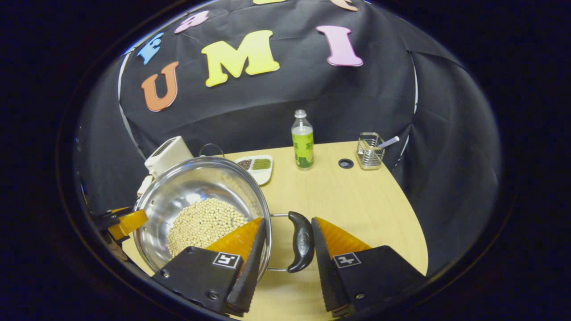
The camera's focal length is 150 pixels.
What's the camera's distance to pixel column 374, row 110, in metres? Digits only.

0.587

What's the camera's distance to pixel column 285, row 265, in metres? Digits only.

0.228

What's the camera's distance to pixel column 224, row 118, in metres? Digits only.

0.624

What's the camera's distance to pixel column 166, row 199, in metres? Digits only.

0.198

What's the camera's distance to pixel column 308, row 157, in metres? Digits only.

0.439

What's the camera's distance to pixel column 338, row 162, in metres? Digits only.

0.482

